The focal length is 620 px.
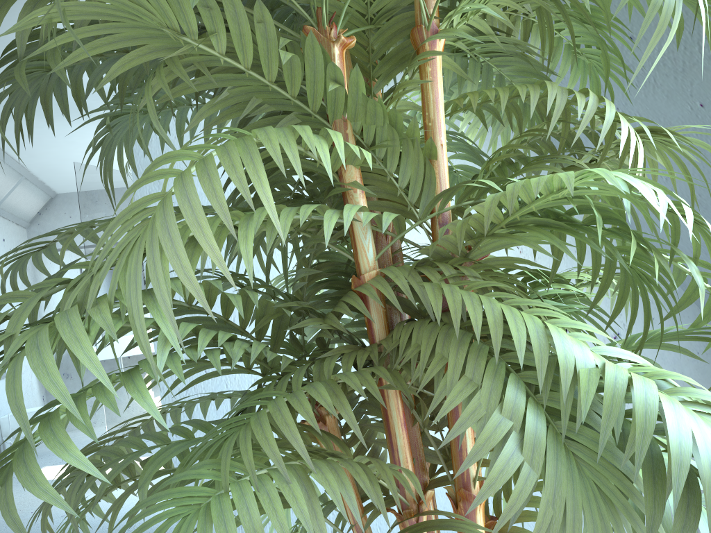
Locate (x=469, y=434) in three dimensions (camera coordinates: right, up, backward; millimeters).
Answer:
(119, -176, -647)

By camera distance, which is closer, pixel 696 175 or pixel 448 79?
pixel 448 79

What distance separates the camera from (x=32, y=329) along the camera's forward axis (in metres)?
0.45

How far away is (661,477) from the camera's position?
426 mm

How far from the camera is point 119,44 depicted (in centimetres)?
54

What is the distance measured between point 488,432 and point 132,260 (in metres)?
0.29

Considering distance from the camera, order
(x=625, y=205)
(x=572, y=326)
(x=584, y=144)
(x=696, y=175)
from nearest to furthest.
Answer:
(x=572, y=326) < (x=625, y=205) < (x=696, y=175) < (x=584, y=144)

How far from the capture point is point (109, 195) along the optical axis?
92cm

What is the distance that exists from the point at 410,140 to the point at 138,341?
328 millimetres

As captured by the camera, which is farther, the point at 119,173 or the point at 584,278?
the point at 119,173

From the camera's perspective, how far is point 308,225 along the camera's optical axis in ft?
2.15

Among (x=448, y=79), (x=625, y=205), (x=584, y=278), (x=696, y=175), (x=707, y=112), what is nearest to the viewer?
(x=625, y=205)

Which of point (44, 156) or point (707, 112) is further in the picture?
point (44, 156)

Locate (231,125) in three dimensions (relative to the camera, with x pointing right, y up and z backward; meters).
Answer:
(-0.18, 0.21, -0.92)

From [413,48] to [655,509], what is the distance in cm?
54

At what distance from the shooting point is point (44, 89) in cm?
69

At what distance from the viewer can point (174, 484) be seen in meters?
0.51

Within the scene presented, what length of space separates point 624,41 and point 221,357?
1247 millimetres

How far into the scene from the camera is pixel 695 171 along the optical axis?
1.59 meters

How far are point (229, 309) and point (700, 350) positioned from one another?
6.15 ft

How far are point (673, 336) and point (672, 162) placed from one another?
1102 millimetres

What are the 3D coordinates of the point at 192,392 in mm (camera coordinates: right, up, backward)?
(-436, -337, -1648)

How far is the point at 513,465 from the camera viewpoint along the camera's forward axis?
16.7 inches
